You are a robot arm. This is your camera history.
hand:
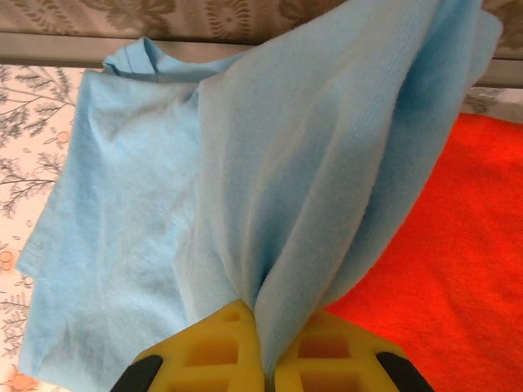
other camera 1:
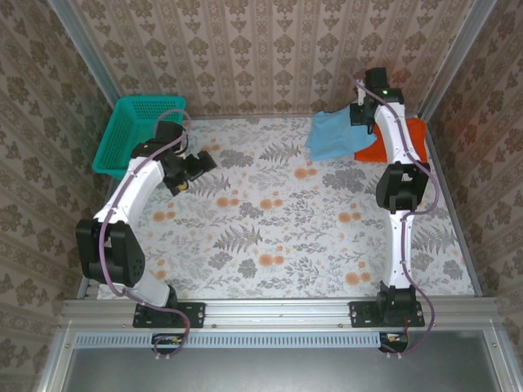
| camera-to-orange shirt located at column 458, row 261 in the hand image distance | 207 mm |
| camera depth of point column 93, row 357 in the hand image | 209 mm |
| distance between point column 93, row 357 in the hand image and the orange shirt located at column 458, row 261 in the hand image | 248 mm |
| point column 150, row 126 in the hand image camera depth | 218 mm |
